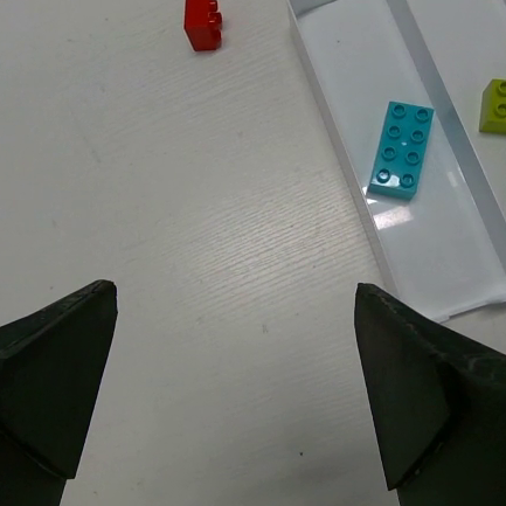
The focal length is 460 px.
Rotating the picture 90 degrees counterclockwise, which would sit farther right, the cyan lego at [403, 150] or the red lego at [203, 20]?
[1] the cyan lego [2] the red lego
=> [1] the cyan lego
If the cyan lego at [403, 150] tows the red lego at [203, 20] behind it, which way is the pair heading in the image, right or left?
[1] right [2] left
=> [1] right
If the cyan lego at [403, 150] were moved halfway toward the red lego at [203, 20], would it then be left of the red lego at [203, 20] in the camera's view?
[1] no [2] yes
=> [1] no
